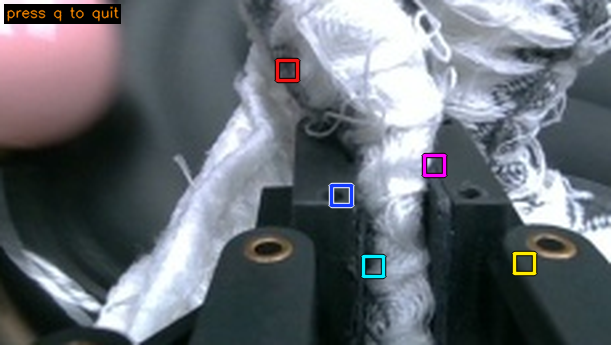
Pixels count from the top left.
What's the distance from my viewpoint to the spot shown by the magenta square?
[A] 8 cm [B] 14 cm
[A] 8 cm
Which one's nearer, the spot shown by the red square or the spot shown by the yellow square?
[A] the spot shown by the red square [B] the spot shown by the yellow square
[B] the spot shown by the yellow square
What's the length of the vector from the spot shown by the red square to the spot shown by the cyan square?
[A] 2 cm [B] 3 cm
[B] 3 cm
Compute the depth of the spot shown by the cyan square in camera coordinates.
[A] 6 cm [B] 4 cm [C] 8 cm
[C] 8 cm
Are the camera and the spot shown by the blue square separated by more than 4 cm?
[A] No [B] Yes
[B] Yes
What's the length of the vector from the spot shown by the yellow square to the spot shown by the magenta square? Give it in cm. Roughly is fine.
2 cm.
